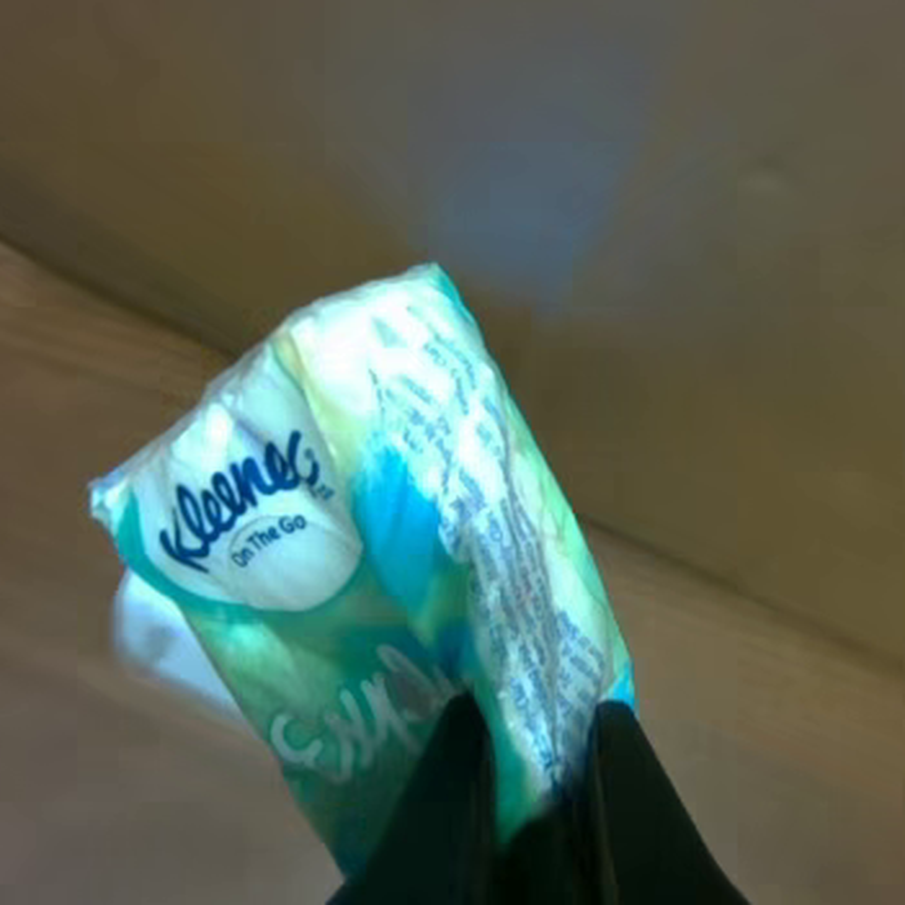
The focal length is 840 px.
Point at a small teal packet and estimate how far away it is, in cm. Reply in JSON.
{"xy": [341, 514], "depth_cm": 8.4}
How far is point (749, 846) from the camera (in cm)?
37.0
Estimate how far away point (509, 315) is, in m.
0.365
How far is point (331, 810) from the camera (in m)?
0.096
